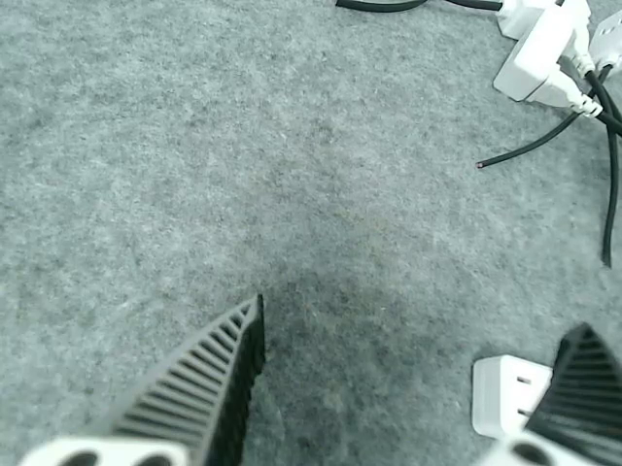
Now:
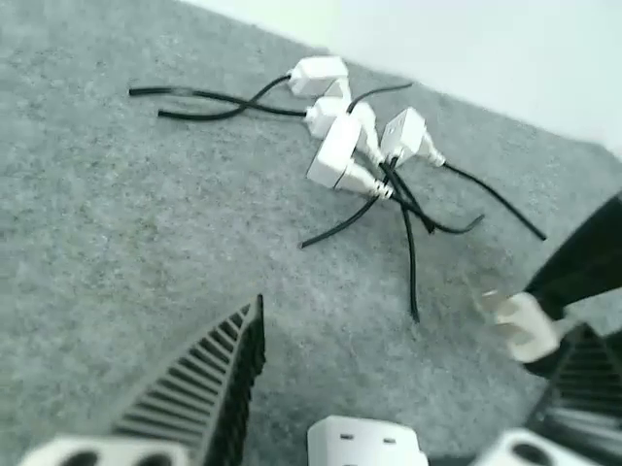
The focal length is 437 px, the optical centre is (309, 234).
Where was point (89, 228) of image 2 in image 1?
[269, 125]
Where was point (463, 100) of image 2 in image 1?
out of view
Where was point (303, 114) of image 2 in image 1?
[497, 6]
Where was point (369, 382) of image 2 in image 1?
[544, 325]
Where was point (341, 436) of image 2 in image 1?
[518, 379]
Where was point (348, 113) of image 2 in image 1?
[557, 5]
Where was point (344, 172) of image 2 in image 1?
[544, 82]
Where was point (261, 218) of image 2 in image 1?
[439, 130]
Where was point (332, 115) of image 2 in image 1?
[538, 6]
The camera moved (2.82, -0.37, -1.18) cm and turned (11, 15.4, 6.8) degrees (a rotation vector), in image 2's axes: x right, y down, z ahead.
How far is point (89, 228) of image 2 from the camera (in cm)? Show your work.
In image 1: (269, 125)
Lens distortion: small
Without the rotation = (269, 125) rotated by (-11, -15.4, -6.8) degrees = (139, 220)
Parallax in x = 139 − 89 = 50 px
Pixels from centre = 139 − 309 = -170 px
Depth = (focal length × move right − pixels from centre × move ahead) / parallax = (437 × 2.82 − (-170) × (-1.18)) / 50 = (1232.34 − 200.6) / 50 = 1031.74 / 50 = 20.6 cm
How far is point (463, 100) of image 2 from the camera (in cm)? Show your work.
In image 1: out of view, so can't triangulate
Depth ≈ 53.7 cm
